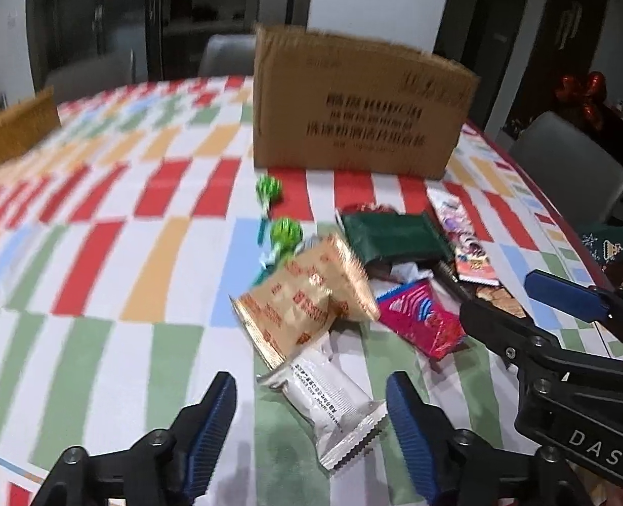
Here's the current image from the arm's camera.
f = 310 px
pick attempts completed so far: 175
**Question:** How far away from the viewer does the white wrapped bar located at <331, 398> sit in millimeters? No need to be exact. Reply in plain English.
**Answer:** Maybe 141 mm.

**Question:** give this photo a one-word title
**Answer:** snacktime

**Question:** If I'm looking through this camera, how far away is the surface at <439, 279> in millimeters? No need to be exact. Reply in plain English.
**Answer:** Looks like 241 mm.

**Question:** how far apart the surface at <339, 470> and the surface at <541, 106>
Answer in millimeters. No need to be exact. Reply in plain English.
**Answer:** ~2973 mm

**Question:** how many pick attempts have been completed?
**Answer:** 175 pick attempts have been completed so far.

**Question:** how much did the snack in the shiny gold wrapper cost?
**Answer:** i can't tell its price from a photo.

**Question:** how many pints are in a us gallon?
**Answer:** 8 pints

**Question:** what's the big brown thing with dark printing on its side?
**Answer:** a cardboard box

